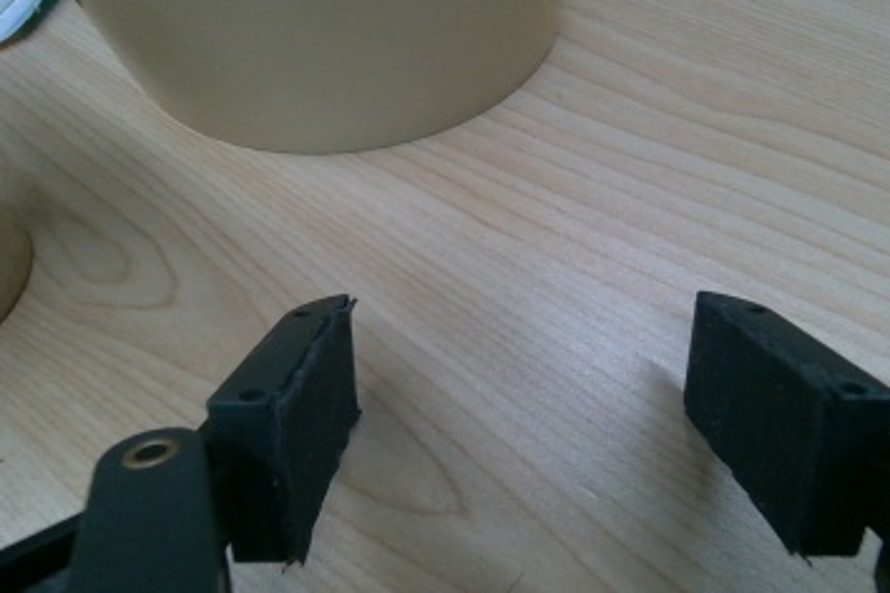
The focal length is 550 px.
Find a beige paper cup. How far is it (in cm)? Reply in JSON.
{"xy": [292, 71], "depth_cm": 11.6}
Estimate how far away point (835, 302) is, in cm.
11.6
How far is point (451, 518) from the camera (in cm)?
9.5
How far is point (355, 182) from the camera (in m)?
0.135
